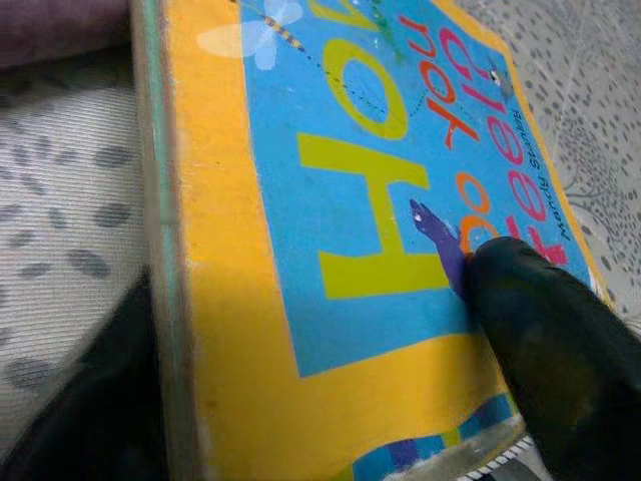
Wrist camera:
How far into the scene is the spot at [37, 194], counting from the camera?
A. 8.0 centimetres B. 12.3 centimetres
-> A
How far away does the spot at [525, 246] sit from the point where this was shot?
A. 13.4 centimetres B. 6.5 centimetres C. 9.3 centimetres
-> C
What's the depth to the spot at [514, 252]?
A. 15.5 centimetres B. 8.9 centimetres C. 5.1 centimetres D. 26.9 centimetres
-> B
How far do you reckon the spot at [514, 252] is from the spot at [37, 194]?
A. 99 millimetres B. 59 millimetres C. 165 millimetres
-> A
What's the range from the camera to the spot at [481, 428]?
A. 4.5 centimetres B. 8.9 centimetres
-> B
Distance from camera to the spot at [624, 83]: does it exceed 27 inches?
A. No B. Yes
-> A
